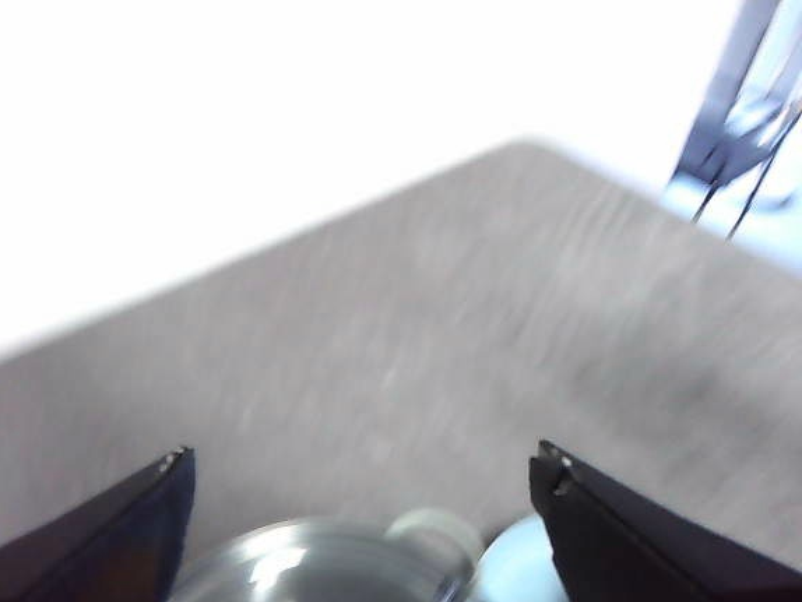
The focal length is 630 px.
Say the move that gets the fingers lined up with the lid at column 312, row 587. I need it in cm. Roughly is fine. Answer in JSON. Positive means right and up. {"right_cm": -3, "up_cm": -21}
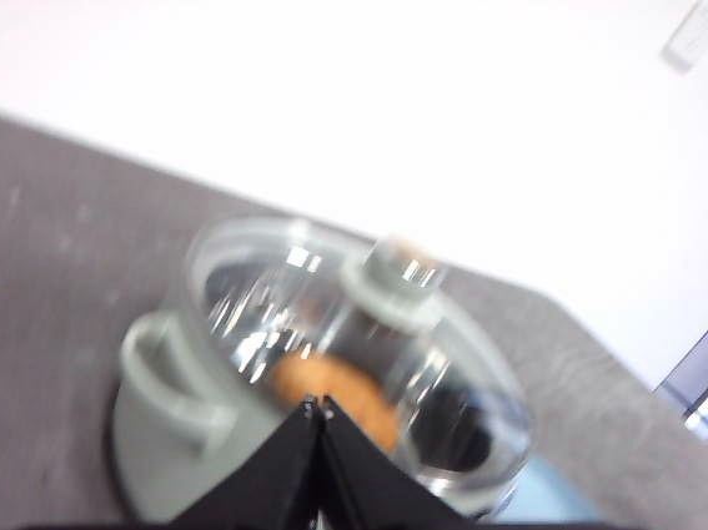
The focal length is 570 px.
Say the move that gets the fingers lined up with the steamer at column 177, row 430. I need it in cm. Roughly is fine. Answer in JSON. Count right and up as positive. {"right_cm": -7, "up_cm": -9}
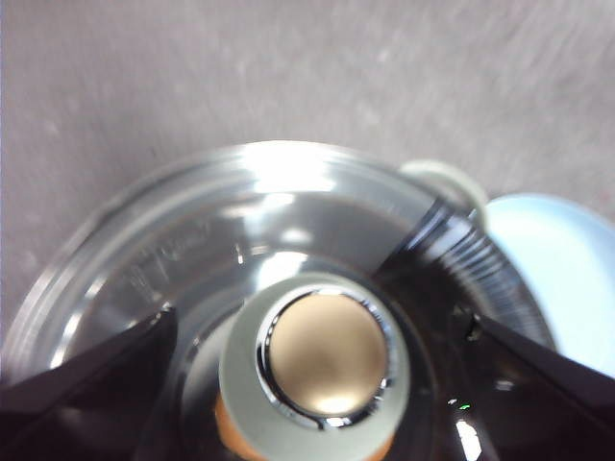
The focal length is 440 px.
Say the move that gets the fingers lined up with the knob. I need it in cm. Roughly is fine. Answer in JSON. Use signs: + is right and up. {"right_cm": 0, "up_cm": -2}
